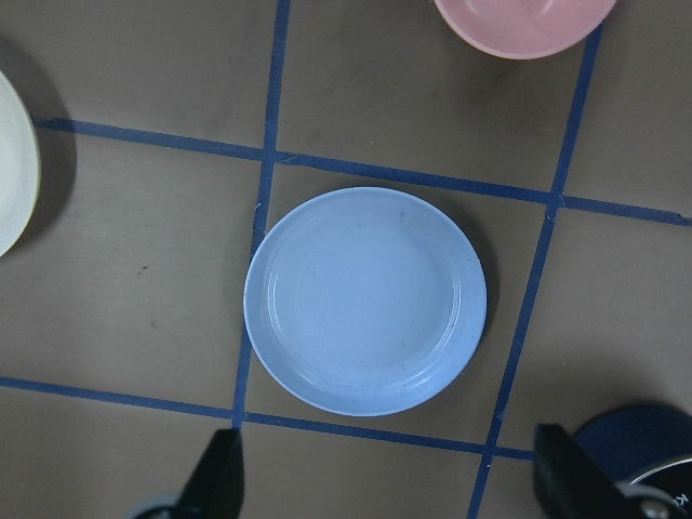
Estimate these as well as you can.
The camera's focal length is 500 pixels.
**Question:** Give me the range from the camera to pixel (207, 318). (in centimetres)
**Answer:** approximately 44.9 cm

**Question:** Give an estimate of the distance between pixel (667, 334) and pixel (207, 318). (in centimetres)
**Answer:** approximately 41.0 cm

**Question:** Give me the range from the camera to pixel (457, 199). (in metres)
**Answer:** approximately 0.420 m

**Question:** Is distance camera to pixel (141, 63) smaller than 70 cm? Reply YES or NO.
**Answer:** YES

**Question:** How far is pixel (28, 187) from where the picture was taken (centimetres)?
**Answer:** approximately 39.8 cm

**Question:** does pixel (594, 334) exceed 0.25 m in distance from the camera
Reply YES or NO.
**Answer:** YES

